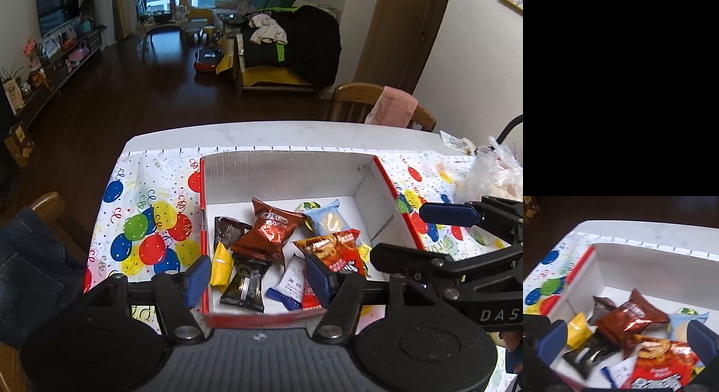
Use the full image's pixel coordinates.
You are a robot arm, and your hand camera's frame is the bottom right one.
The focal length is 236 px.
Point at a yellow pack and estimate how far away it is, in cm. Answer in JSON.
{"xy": [577, 333], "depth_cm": 34.8}
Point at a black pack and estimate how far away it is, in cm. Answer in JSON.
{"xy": [591, 355], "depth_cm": 32.7}
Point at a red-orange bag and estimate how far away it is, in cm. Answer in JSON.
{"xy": [661, 365], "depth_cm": 27.3}
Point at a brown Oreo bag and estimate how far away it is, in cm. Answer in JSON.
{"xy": [630, 317], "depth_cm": 33.9}
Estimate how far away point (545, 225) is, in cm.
212.8
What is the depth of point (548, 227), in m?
2.069
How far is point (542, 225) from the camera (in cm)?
213.4
